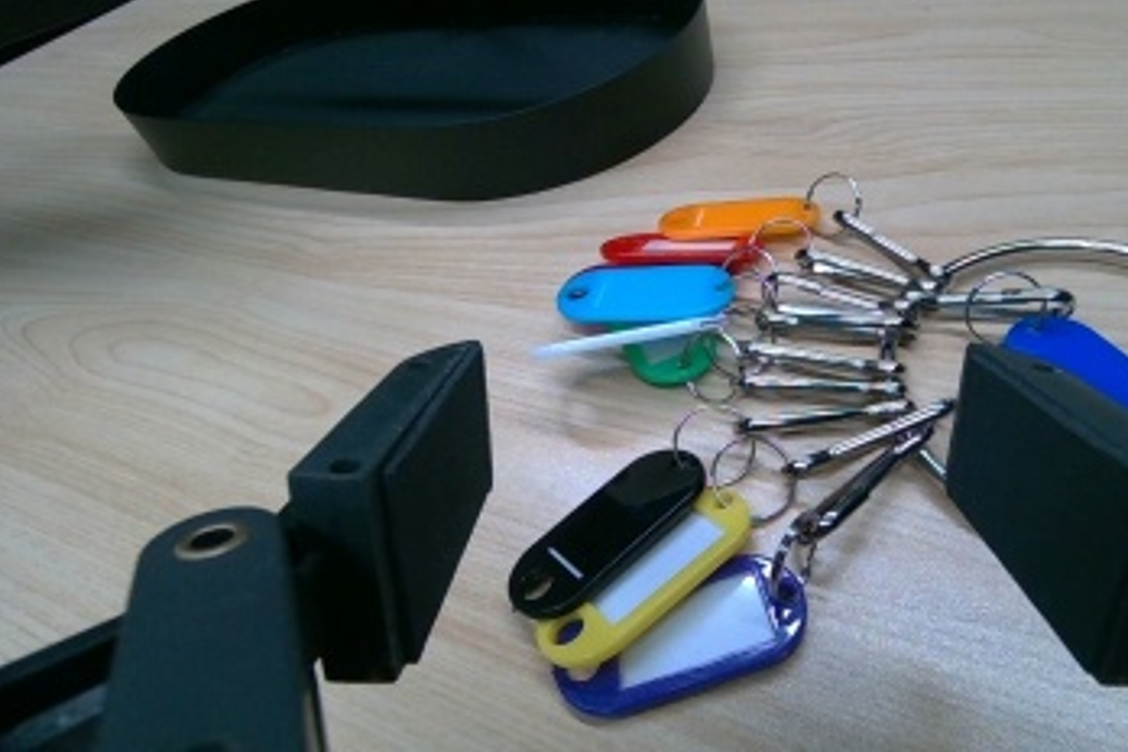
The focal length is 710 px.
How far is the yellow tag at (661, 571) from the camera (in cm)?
13.2
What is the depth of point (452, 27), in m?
0.373
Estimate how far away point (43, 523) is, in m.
0.182
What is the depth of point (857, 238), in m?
0.197
